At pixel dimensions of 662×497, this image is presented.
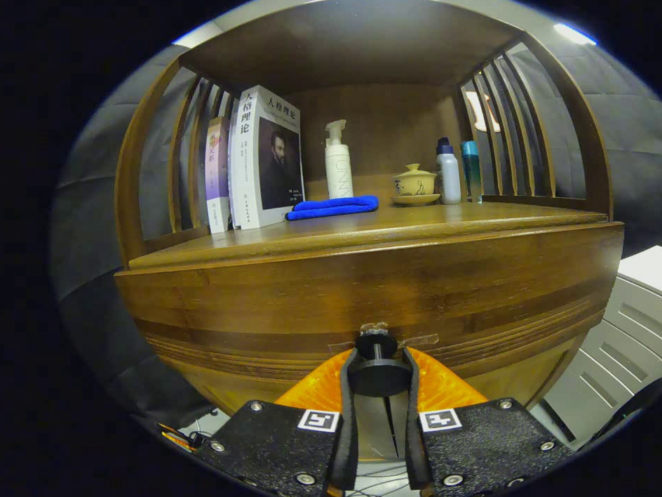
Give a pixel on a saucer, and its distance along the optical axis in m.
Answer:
(417, 200), 0.336 m

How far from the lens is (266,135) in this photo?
300 millimetres

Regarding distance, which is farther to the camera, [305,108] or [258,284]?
[305,108]

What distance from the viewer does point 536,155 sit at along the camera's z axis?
205 mm

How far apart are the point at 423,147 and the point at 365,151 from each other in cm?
12.5

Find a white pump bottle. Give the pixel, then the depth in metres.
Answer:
(338, 163), 0.357 metres

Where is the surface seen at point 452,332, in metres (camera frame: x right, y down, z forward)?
(0.081, 0.067, 0.131)

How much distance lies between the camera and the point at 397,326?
5.37 inches

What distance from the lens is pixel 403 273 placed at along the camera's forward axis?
0.129 m

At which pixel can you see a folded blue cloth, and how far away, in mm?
[333,206], 338 mm

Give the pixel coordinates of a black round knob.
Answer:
[379, 374]

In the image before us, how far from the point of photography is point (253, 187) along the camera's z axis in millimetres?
288

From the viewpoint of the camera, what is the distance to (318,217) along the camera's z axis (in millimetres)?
327

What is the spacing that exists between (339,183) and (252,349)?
1.002 ft

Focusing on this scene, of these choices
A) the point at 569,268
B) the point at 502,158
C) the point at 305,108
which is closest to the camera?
the point at 569,268

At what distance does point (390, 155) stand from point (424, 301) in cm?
40.9

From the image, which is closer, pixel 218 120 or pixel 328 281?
pixel 328 281

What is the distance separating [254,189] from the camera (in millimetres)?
289

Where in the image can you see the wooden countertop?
(486, 216)

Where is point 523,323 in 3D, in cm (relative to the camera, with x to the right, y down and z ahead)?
(14.4, 6.7, 12.1)

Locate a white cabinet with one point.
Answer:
(647, 311)

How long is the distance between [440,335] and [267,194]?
0.963ft

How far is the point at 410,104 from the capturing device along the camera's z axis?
1.310 feet
